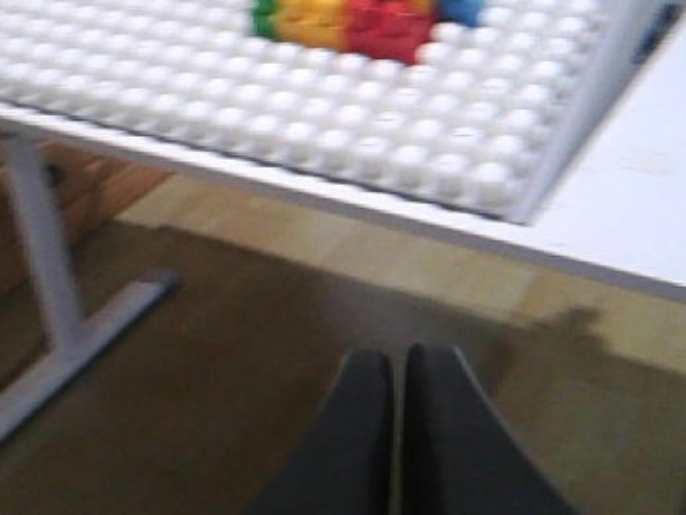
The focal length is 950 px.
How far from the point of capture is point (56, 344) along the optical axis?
4.954 feet

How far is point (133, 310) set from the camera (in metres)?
1.627

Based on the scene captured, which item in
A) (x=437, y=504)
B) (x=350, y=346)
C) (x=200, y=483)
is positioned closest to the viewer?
(x=437, y=504)

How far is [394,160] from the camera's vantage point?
0.675m

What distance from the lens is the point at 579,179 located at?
2.260 ft

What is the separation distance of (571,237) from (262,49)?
0.322 m

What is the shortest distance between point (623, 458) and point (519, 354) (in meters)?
0.246

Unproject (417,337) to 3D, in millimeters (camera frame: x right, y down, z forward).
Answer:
(124, 132, 1577)

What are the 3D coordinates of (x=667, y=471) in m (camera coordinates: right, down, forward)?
(0.452, 0.297, 1.331)

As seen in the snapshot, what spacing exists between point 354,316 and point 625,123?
0.918 metres

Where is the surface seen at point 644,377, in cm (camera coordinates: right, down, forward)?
(47.0, 18.7, 147.9)

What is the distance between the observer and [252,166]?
2.401ft

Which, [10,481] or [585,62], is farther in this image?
[10,481]

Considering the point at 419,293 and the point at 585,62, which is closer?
the point at 585,62

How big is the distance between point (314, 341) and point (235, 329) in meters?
0.136

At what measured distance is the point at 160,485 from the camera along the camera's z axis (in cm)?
135.4

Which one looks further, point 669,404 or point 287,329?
point 287,329

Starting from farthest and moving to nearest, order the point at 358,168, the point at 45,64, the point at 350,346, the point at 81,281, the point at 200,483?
the point at 81,281 → the point at 350,346 → the point at 200,483 → the point at 45,64 → the point at 358,168

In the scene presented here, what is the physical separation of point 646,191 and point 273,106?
0.951 feet

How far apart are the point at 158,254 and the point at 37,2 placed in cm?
91.2

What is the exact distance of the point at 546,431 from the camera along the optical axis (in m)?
1.400

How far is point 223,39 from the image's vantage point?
815 mm

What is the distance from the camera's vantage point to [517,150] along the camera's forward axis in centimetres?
66.3
